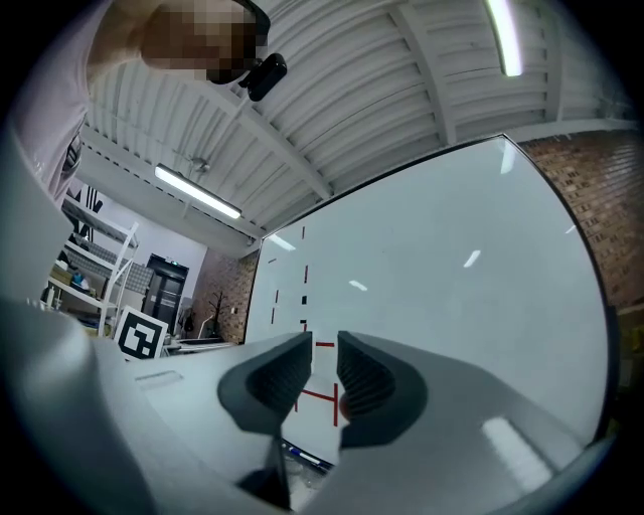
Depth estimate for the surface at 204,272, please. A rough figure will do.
about 17 ft
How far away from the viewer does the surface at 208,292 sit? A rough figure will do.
about 12 ft
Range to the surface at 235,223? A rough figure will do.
about 8 ft
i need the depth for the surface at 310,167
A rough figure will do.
about 5 ft
